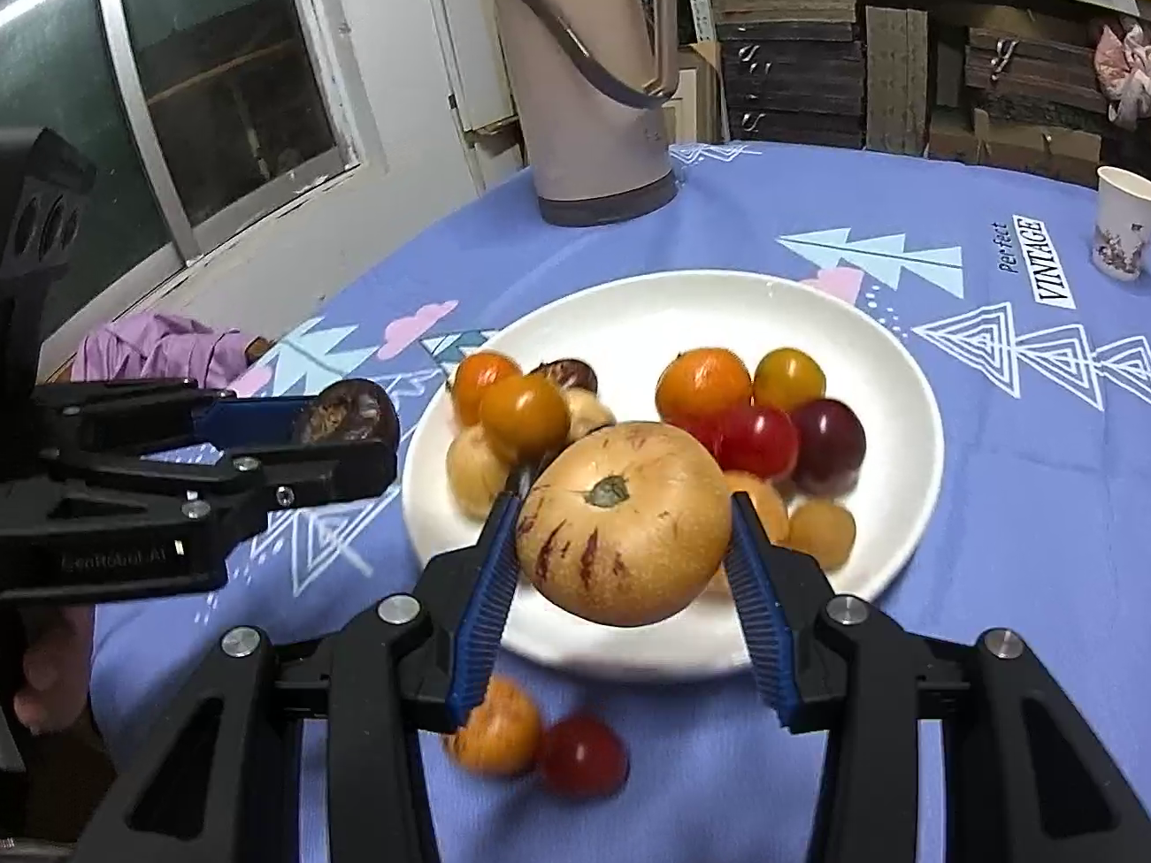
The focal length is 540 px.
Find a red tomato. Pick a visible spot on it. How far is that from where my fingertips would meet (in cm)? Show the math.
Where the fingertips would meet: at (625, 522), depth ≈ 12.9 cm
Red tomato: at (759, 443), depth ≈ 20.4 cm
Ahead = object depth - fingertip depth = 20.4 - 12.9 = 7.5 cm
Right of the fingertips ≈ 5.2 cm
Down from the fingertips ≈ -0.9 cm
Distance = sqrt(ahead^2 + right^2 + down^2) = sqrt(7.5^2 + 5.2^2 + (-0.9)^2) = 9.2 cm
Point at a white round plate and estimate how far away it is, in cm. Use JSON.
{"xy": [631, 327], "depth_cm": 34.6}
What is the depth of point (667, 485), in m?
0.105
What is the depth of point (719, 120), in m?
1.375
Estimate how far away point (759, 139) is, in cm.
139.6
